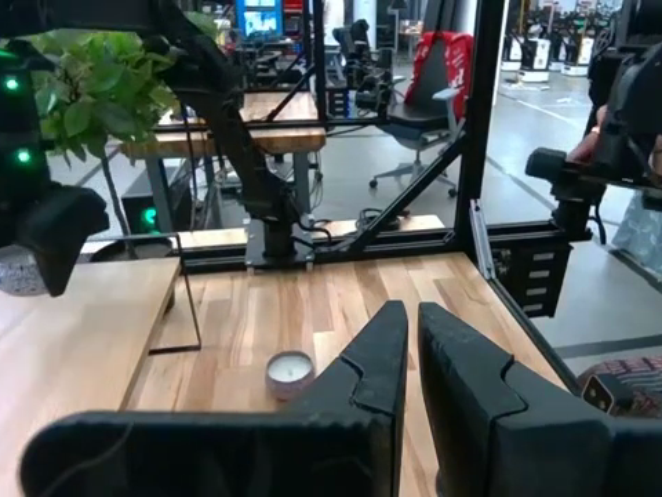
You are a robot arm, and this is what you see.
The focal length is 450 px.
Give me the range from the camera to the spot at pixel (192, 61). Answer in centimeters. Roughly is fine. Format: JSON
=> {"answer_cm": 57}
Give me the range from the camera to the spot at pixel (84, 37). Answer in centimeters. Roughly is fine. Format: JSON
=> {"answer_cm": 53}
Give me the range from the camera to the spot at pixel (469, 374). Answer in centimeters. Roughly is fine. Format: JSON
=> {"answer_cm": 7}
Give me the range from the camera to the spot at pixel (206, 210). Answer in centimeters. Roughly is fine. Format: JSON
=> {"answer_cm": 231}
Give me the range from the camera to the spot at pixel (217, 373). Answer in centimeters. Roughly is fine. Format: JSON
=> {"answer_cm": 61}
